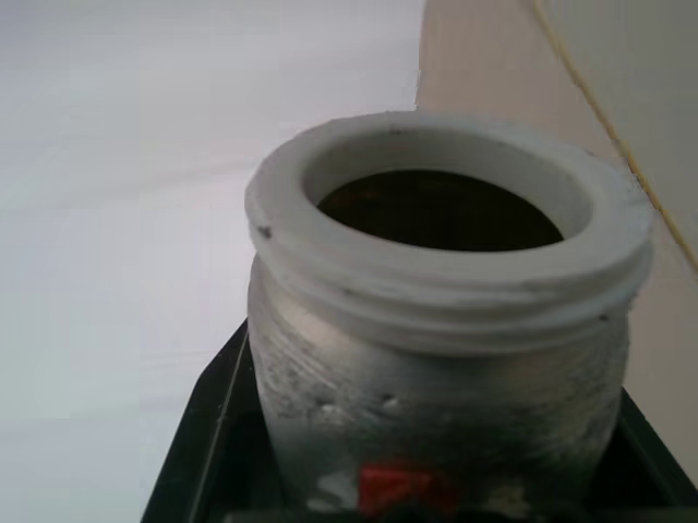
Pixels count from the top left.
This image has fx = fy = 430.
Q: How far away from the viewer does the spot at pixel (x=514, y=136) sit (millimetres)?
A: 62 mm
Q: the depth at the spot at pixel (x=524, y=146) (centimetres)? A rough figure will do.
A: 6 cm
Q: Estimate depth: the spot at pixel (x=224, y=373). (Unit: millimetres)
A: 66 mm
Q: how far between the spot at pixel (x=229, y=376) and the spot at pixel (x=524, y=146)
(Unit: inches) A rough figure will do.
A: 2 in
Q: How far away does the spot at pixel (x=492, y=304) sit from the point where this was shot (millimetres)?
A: 53 mm
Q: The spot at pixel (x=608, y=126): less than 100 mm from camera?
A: No
